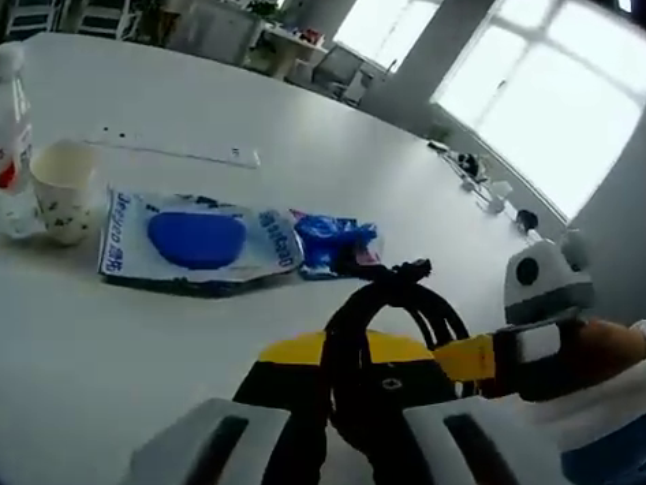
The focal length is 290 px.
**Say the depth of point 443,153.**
approx. 55.0 in

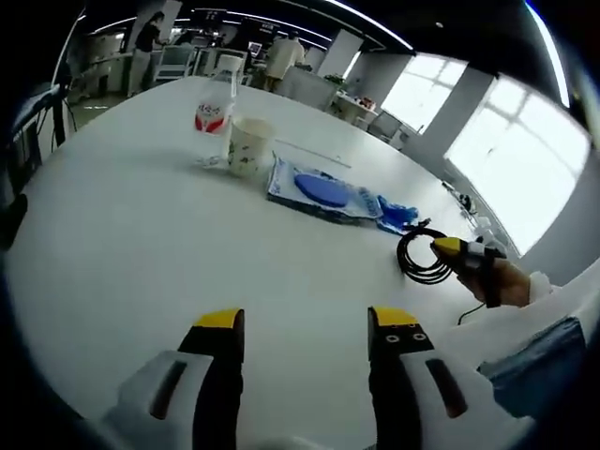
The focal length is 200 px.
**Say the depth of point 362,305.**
approx. 9.1 in

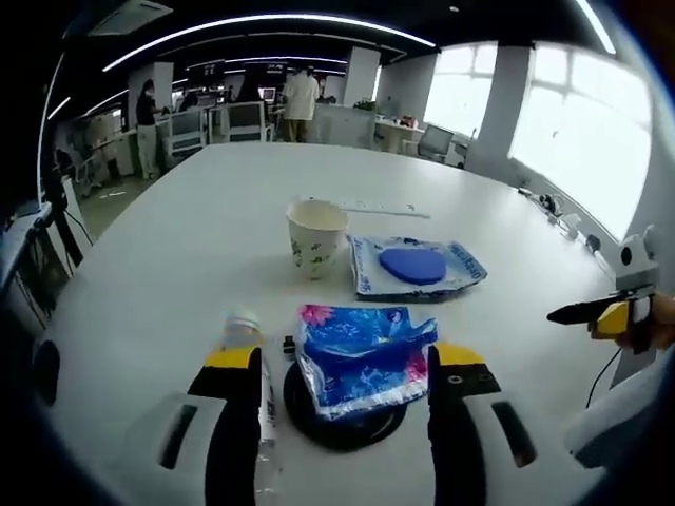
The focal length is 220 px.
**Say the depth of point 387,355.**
approx. 6.8 in

